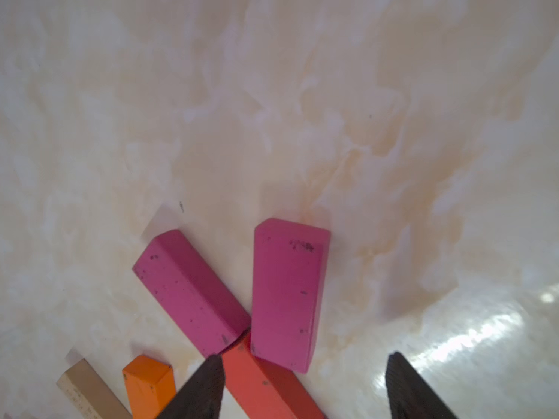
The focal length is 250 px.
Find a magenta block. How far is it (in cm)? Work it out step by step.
Position in the image: (172, 269)
Edge pixels: (150, 243), (232, 343)
Size in pixels = sqrt((232 - 150)^2 + (343 - 243)^2) = 129 px
True size: about 6.1 cm
Depth = focal length * true size / size in pixels = 250 * 6.1 / 129 = 11.8 cm
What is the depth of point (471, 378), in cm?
10.3
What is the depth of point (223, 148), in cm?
11.2
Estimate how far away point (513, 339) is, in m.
0.094
